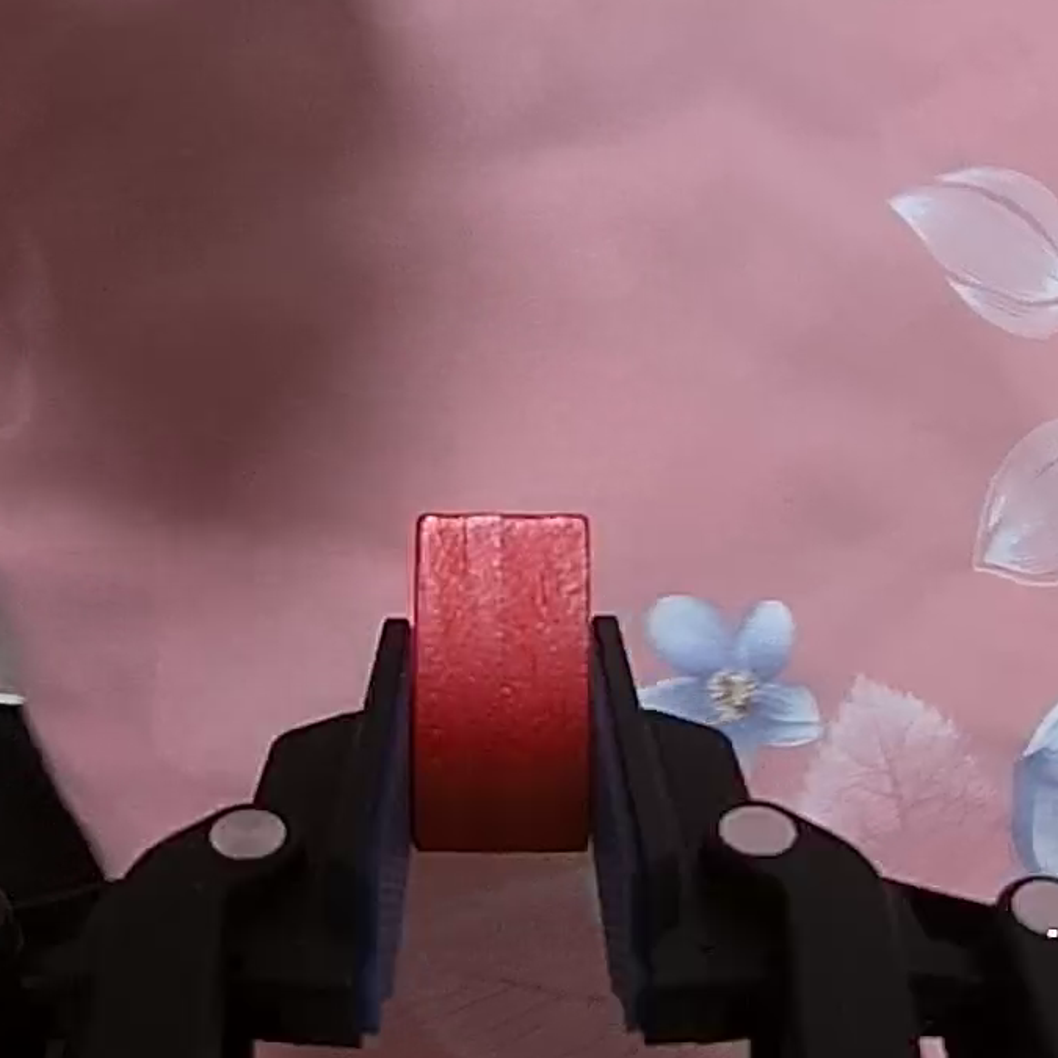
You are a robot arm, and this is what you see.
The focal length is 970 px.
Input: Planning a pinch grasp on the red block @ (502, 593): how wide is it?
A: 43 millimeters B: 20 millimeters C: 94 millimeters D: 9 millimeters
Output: B
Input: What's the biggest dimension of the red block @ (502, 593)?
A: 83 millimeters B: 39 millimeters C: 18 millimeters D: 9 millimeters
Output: B
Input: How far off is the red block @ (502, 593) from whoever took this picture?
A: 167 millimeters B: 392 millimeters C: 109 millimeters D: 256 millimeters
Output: C
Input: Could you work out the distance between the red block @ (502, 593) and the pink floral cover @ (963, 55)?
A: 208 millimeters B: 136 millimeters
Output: A
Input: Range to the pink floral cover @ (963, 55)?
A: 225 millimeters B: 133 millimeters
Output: A
